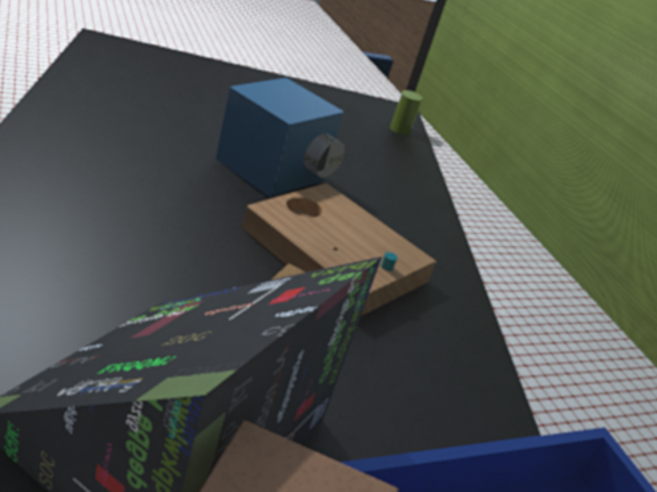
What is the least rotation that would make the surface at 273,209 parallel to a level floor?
0°
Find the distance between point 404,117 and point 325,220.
0.278 m
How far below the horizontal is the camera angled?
32°
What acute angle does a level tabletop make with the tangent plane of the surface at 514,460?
90°
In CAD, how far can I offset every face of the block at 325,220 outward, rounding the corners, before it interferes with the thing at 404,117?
0.220 m
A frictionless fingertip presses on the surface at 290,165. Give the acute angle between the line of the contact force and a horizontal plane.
0°
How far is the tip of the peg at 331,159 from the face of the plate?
0.016 m
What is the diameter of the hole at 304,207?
0.030 m
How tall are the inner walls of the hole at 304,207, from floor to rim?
0.011 m
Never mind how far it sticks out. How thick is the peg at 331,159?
0.036 m
